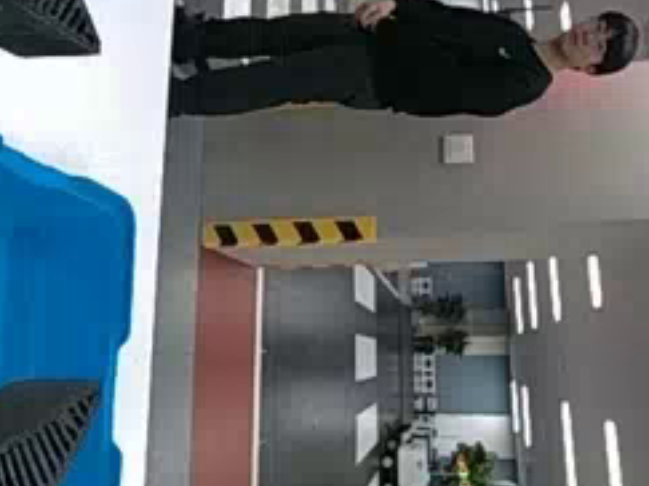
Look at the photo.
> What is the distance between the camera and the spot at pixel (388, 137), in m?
The spot at pixel (388, 137) has a depth from the camera of 2.511 metres.
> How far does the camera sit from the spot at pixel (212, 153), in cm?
The distance from the camera to the spot at pixel (212, 153) is 267.2 centimetres.
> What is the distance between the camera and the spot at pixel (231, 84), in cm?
The spot at pixel (231, 84) is at a depth of 209.8 centimetres.
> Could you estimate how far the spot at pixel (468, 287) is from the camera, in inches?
The estimated depth of the spot at pixel (468, 287) from the camera is 475.0 inches.
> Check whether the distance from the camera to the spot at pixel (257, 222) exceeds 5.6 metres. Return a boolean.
False
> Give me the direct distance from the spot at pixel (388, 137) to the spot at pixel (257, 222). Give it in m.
Going straight from the spot at pixel (388, 137) to the spot at pixel (257, 222) covers 0.684 metres.
